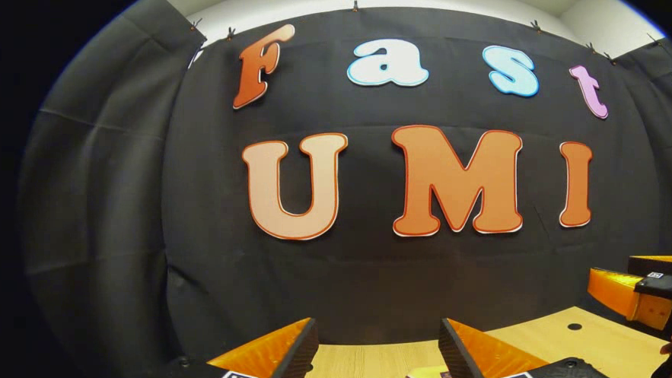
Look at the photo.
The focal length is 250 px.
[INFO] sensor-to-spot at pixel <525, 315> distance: 0.472 m.
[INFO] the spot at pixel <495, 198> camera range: 0.529 m.
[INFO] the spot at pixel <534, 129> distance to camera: 0.518 m.
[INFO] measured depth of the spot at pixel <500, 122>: 0.548 m.
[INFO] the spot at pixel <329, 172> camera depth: 0.597 m.
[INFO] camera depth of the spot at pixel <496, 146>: 0.541 m.
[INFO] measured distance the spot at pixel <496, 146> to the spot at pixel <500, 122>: 0.092 m.
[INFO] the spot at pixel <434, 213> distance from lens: 0.557 m.
